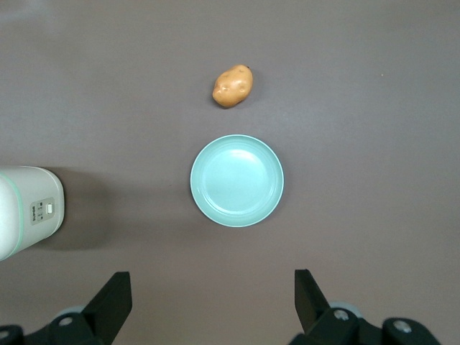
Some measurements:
Up or down: where is the pale green plate located at column 237, row 179 in the image relative to the potato located at column 233, row 84? down
Do your fingertips sit right of the pale green plate located at column 237, row 179? No
